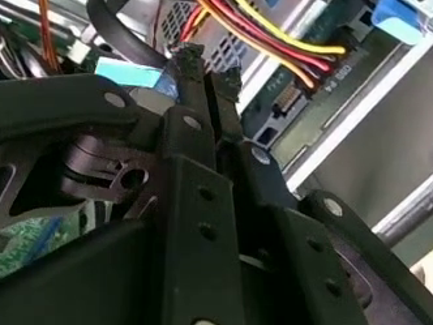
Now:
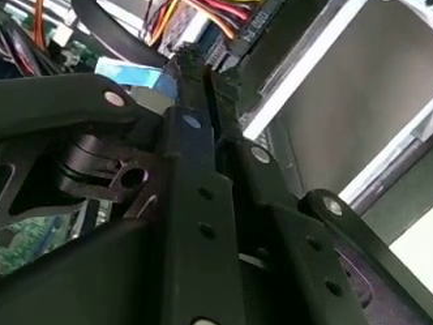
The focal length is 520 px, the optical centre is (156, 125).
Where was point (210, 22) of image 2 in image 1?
[281, 67]
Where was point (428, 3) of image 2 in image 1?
out of view
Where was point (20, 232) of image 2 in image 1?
[14, 237]
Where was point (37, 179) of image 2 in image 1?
on the gripper
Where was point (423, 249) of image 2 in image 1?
hidden
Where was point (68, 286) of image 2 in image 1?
on the gripper
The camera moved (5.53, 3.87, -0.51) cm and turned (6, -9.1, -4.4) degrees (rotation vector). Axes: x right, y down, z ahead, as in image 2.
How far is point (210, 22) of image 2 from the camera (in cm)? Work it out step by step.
Match in image 1: (281, 67)
Lens distortion: small
Without the rotation = (281, 67) rotated by (-6, 9.1, 4.4) degrees = (374, 134)
Shift in x = 374 - 210 = 164 px
Pixels from centre = 374 - 156 = 218 px
Depth = (focal length × move right - pixels from centre × move ahead) / shift = (520 × 5.53 - 218 × (-0.51)) / 164 = (2875.6 - (-111.18)) / 164 = 2986.78 / 164 = 18.2 cm
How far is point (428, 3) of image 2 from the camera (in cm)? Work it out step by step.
Match in image 1: out of view, so can't triangulate
Depth ≈ 16.2 cm
